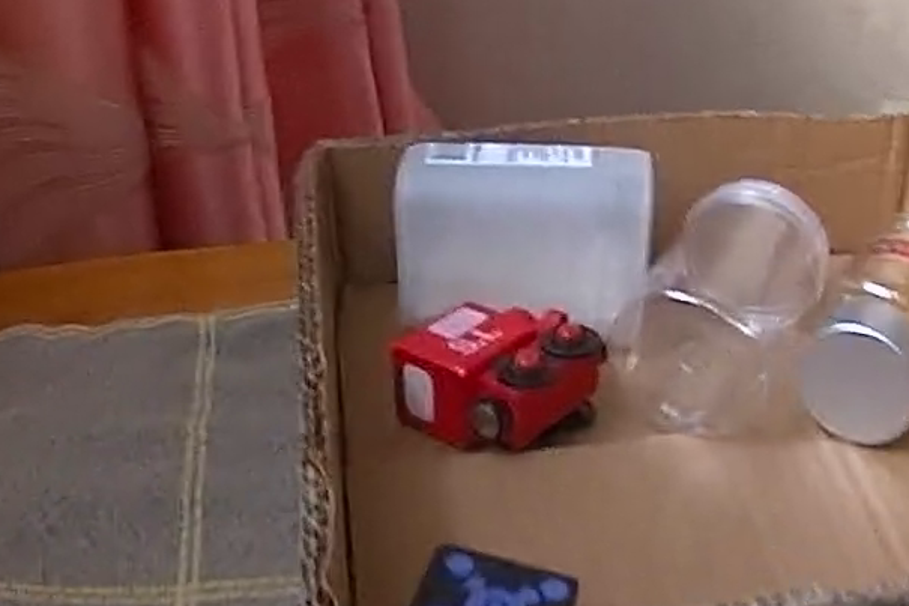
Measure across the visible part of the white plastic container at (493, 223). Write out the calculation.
Actual size ≈ 8.3 cm
Edge pixels: (396, 231), (649, 239)
Apparent size = √((649 - 396)² + (239 - 231)²) = 253 px
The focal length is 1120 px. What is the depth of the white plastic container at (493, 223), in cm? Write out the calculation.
Distance from the camera = focal length · actual size / apparent size = 1120 · 8.3 / 253 = 36.7 cm
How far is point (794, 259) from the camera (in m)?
0.35
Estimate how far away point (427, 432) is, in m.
0.34
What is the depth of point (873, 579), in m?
0.28
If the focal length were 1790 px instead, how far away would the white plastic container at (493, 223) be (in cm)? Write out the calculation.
Distance from the camera = focal length · actual size / apparent size = 1790 · 8.3 / 253 = 58.7 cm
